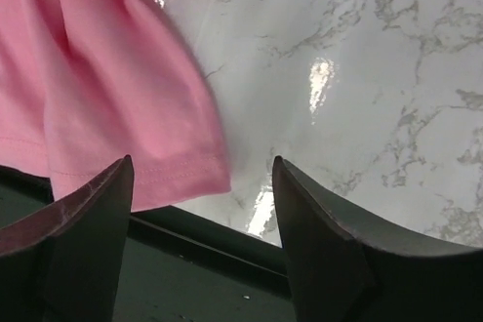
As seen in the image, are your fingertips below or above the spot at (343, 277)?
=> Above.
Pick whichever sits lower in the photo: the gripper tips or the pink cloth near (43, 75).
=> The gripper tips.
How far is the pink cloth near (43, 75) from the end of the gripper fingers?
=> 96 millimeters.
